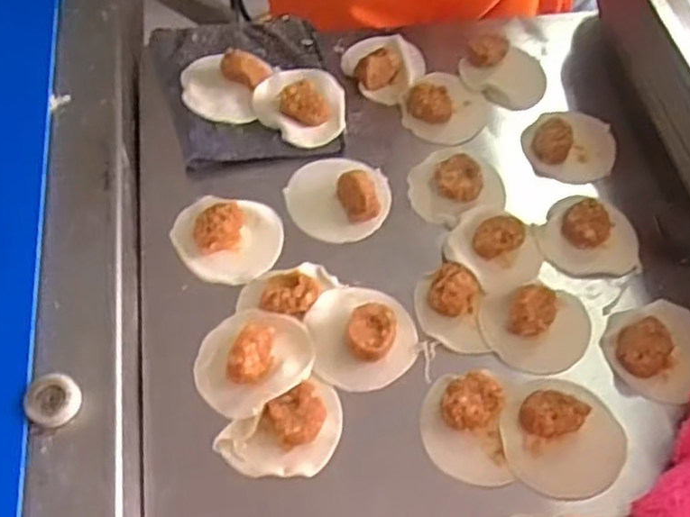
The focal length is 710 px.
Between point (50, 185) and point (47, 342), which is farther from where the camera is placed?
point (50, 185)

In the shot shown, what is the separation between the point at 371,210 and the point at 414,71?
0.175 metres

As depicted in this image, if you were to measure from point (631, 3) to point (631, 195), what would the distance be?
175mm

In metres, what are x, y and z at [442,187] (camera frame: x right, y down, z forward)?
(0.081, -0.059, 0.588)

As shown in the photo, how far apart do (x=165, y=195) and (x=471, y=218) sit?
252 mm

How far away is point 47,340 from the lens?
0.470 m

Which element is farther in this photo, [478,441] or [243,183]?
[243,183]

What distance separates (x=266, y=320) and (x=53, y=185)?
189mm

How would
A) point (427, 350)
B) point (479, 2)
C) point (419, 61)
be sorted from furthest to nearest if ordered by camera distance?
point (479, 2) > point (419, 61) > point (427, 350)

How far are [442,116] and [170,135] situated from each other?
0.241m

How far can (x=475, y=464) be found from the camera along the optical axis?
0.475 m

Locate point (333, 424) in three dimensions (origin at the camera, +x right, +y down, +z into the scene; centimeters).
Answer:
(-0.8, 11.4, 48.7)

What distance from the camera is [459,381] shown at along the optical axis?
495 millimetres

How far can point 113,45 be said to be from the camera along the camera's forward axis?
0.603 m

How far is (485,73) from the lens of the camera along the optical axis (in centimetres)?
66.9

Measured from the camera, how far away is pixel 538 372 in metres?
0.517

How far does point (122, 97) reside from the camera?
0.591 meters

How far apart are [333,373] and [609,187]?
358mm

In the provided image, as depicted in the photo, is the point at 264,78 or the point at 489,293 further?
the point at 264,78

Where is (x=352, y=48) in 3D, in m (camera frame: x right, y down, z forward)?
(0.007, -0.202, 0.680)

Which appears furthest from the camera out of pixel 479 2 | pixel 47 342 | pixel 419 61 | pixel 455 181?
pixel 479 2

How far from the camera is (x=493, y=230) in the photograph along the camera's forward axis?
0.558m

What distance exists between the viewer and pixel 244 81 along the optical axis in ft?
2.043
